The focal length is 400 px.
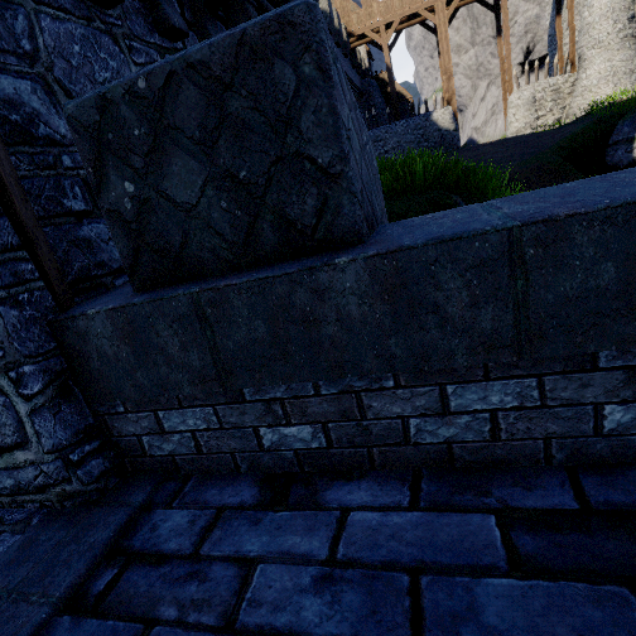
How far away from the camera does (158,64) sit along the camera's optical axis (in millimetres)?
1853

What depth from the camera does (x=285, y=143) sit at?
1819 mm

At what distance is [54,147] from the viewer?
8.65ft

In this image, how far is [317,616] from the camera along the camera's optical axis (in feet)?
4.32

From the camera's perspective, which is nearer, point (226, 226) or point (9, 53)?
point (226, 226)

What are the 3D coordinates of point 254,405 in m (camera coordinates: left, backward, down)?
(0.33, -2.01, 0.45)

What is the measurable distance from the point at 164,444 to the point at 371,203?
1.80 m

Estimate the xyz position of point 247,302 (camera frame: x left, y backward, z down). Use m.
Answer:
(0.32, -1.81, -0.07)

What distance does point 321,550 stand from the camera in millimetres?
1562

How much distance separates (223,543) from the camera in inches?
67.7

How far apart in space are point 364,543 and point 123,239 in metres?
1.91

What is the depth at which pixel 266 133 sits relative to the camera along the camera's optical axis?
5.98 feet

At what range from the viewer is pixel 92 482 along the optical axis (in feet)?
7.20

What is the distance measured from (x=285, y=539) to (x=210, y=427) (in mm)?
736

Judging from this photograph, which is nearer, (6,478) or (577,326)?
(577,326)

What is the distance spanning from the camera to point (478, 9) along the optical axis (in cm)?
5757

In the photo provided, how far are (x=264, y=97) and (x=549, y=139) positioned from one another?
23.9 m

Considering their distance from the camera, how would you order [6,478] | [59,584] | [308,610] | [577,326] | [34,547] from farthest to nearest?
[6,478]
[34,547]
[59,584]
[577,326]
[308,610]

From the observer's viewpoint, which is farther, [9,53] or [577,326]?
[9,53]

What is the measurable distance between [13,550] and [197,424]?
1.09 m

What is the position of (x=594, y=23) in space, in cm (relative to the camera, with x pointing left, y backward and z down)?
(-1640, -2556, -1745)

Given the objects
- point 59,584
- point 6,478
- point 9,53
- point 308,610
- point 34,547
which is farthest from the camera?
point 9,53

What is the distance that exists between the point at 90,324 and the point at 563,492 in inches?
91.0
